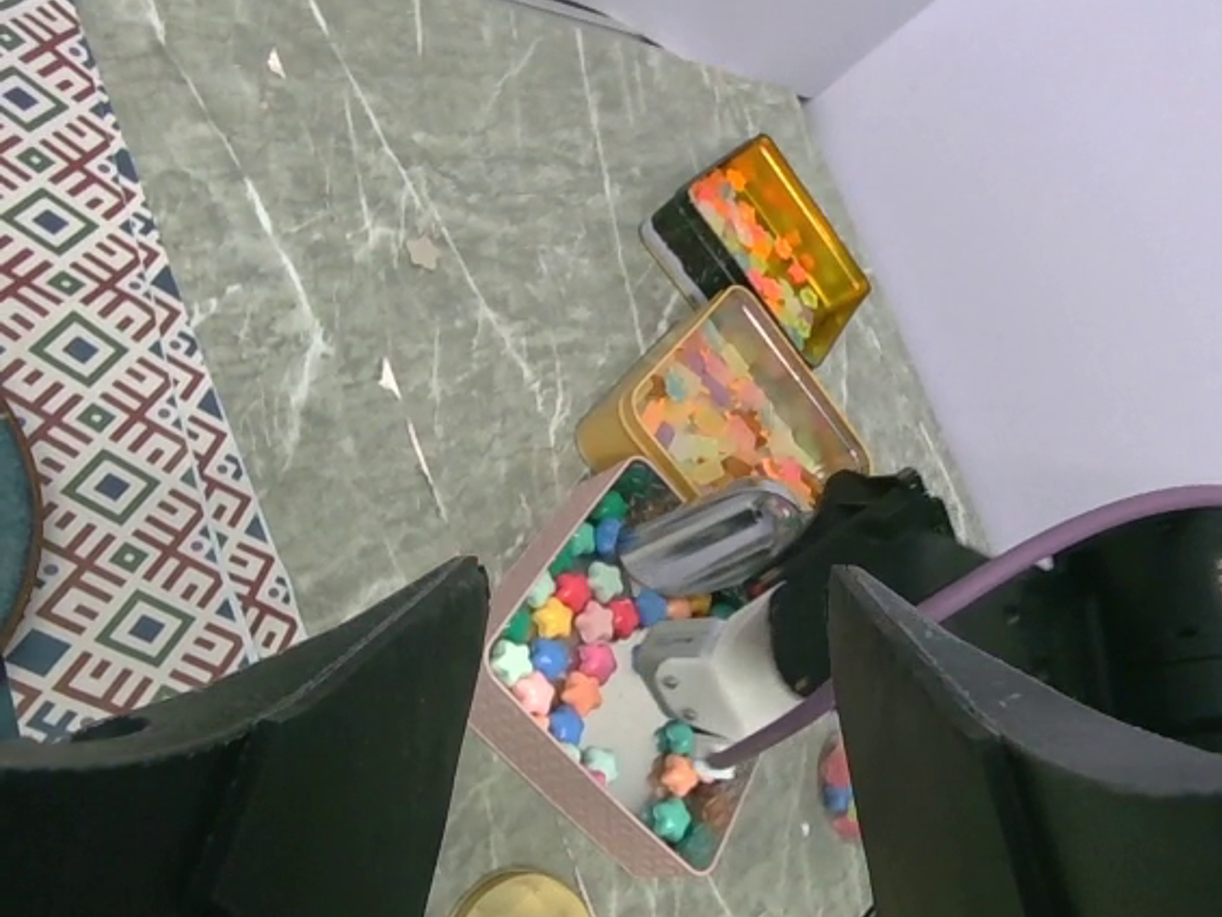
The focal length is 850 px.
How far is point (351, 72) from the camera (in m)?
0.512
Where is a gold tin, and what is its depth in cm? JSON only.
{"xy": [613, 396], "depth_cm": 53.8}
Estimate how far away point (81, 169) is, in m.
0.383
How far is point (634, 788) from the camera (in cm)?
47.4
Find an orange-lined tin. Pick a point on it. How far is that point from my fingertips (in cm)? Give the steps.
Where the fingertips would meet: pixel (655, 582), depth ≈ 14.9 cm
Orange-lined tin: pixel (812, 215), depth ≈ 76.4 cm
Ahead = object depth - fingertip depth = 76.4 - 14.9 = 61.5 cm
Right of the fingertips ≈ 11.7 cm
Down from the fingertips ≈ -25.8 cm
Distance = sqrt(ahead^2 + right^2 + down^2) = sqrt(61.5^2 + 11.7^2 + (-25.8)^2) = 67.7 cm
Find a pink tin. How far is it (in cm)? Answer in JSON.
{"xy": [572, 779], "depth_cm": 42.1}
